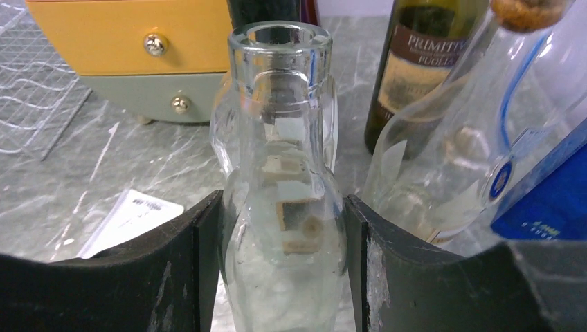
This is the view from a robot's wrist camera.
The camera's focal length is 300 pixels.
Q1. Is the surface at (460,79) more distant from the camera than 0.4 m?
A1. no

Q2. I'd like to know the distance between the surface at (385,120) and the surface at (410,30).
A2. around 9.8 cm

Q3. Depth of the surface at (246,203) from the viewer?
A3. around 13.1 cm

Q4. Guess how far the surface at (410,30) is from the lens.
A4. around 23.6 cm

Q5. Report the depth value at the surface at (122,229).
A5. around 32.4 cm

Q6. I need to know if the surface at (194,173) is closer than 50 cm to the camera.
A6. yes

